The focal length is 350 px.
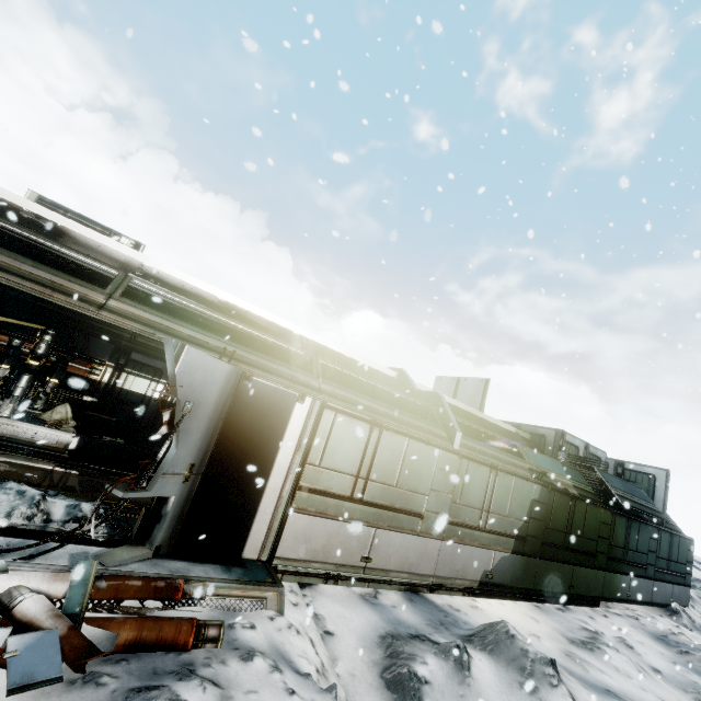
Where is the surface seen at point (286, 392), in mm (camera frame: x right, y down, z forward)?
(-1083, 712, 5922)

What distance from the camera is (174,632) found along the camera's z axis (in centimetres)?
341

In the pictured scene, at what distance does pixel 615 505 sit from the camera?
11.9 m

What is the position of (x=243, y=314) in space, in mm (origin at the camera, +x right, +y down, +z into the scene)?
(-2461, -820, 8078)

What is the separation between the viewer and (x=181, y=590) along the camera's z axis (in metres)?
4.12

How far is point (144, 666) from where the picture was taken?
3.11m

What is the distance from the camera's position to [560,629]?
25.4ft

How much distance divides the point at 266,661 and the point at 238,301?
22.5ft

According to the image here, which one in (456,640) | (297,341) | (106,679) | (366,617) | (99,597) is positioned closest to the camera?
(106,679)

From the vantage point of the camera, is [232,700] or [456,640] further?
[456,640]

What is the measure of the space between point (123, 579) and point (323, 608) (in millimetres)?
2925

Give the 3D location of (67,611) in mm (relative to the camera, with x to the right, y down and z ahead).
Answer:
(-2742, 2530, 3395)

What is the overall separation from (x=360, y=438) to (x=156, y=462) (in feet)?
11.1

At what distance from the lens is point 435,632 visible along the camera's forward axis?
557 centimetres

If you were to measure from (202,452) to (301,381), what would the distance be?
207 cm

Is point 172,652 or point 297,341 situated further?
point 297,341

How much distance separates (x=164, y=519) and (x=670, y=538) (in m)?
17.5

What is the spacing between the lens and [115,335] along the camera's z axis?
10.7 meters

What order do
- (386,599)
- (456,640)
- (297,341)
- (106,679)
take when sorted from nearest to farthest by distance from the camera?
(106,679) → (456,640) → (386,599) → (297,341)

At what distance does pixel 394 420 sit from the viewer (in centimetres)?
739

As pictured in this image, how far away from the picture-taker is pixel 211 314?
6.71 m

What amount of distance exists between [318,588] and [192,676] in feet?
10.8

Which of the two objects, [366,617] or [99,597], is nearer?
[99,597]
